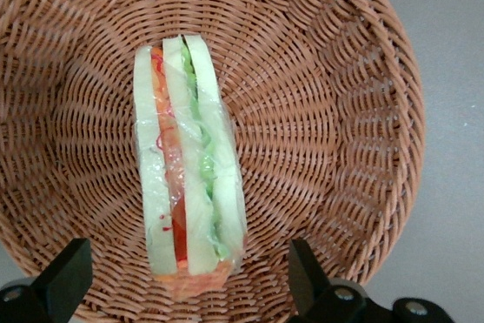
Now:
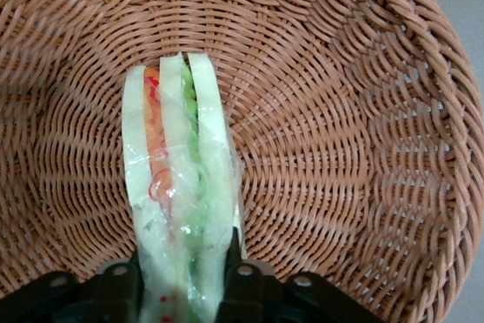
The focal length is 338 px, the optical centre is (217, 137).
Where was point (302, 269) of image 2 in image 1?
[279, 222]
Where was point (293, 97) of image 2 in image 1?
[274, 75]
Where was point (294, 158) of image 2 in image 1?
[273, 126]
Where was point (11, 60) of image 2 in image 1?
[37, 37]
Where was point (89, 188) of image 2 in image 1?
[99, 150]
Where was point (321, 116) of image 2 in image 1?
[298, 92]
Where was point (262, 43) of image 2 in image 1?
[250, 29]
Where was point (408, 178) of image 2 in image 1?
[367, 144]
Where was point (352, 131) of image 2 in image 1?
[323, 105]
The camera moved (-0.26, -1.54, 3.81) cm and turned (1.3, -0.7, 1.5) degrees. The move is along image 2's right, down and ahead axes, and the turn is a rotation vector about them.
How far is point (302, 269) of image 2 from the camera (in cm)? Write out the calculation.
In image 1: (279, 222)
Lens distortion: small
Corrected for the turn = (279, 222) rotated by (-1.3, 0.7, -1.5) degrees = (286, 229)
Disparity in y = 229 − 269 = -40 px
Pixels from centre = 229 − 137 = 92 px
Depth = (focal length × move down − pixels from centre × move ahead) / disparity = (338 × (-1.54) − 92 × 3.81) / (-40) = (-520.52 − 350.52) / (-40) = -871.04 / (-40) = 21.8 cm
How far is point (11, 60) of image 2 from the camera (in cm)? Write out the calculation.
In image 1: (37, 37)
Lens distortion: small
Corrected for the turn = (37, 37) rotated by (-1.3, 0.7, -1.5) degrees = (41, 51)
Disparity in x = 41 − 11 = 30 px
Pixels from centre = 41 − 217 = -176 px
Depth = (focal length × move right − pixels from centre × move ahead) / disparity = (338 × (-0.26) − (-176) × 3.81) / 30 = (-87.88 − (-670.56)) / 30 = 582.68 / 30 = 19.4 cm
